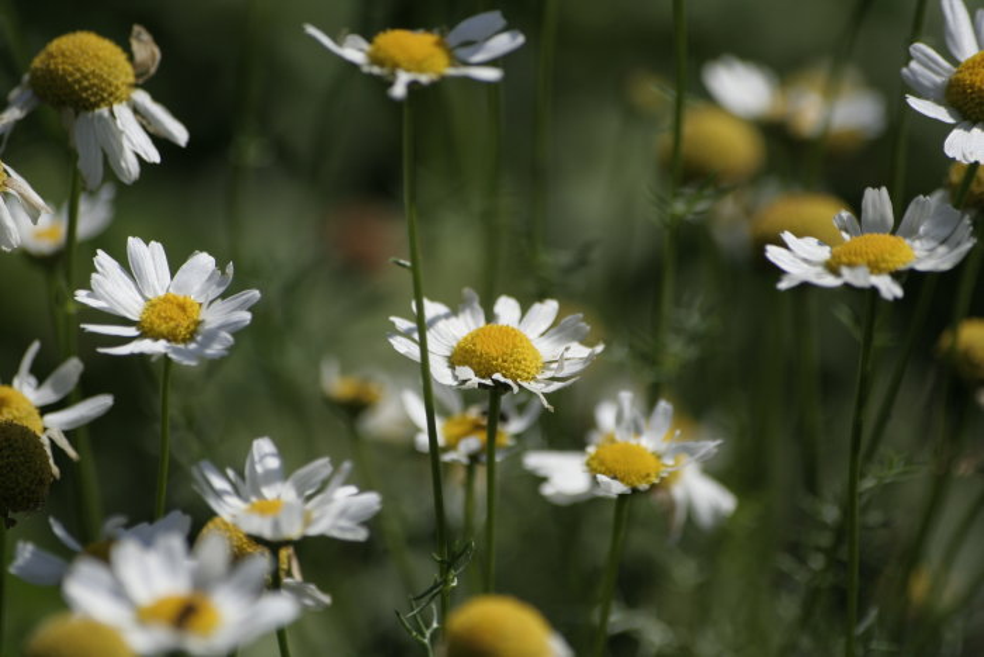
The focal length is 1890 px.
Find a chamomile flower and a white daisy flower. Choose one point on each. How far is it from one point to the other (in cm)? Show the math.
Chamomile flower: at (428, 51), depth ≈ 25.5 cm
White daisy flower: at (498, 345), depth ≈ 25.4 cm
Gap in the image plane ≈ 4.1 cm
Depth gap = 25.5 − 25.4 = 0.1 cm
Straight-line distance = √(gap in the image plane² + depth gap²) = √(4.1² + 0.1²) = 4.1 cm
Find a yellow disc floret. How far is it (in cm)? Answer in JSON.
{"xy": [82, 72], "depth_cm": 26.9}
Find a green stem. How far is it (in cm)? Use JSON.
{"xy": [421, 341], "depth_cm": 24.4}
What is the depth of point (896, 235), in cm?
25.3
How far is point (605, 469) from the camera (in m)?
0.264
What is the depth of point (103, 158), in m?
0.271
